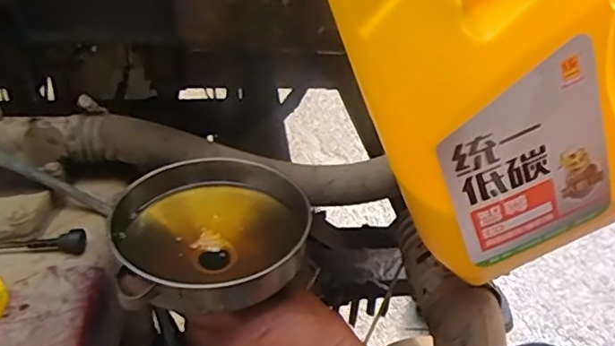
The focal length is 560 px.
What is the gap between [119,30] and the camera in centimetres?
50.2

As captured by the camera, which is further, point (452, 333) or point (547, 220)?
point (452, 333)

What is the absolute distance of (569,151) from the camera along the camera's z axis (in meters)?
0.365

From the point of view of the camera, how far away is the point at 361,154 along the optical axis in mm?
1921

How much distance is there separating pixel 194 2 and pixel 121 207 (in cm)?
17.0

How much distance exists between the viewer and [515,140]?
351mm

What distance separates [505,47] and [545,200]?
12.2 cm

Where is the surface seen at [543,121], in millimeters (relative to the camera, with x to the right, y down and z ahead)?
(150, -33, 348)

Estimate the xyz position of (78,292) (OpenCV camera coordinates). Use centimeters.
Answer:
(-16.2, 8.4, 40.5)

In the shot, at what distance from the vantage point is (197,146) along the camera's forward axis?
0.513 metres

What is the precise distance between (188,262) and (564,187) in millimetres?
267

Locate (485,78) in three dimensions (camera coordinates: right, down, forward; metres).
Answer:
(0.107, -0.057, 0.328)

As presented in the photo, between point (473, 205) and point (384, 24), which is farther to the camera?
point (473, 205)

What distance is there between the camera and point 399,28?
0.315 meters

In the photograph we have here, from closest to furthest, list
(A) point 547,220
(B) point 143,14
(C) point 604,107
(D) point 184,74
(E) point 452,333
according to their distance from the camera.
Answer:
(C) point 604,107
(A) point 547,220
(E) point 452,333
(B) point 143,14
(D) point 184,74

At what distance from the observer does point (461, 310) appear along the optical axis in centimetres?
45.0

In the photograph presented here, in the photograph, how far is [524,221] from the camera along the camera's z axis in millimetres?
392

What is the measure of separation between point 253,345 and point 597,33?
29.2cm

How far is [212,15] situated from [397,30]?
0.612 feet

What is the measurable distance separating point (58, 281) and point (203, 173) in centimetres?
12.9

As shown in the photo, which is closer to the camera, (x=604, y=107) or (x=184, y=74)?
(x=604, y=107)

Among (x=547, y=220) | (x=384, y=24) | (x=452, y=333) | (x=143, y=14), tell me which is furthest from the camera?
(x=143, y=14)

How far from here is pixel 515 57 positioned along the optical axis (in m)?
0.324
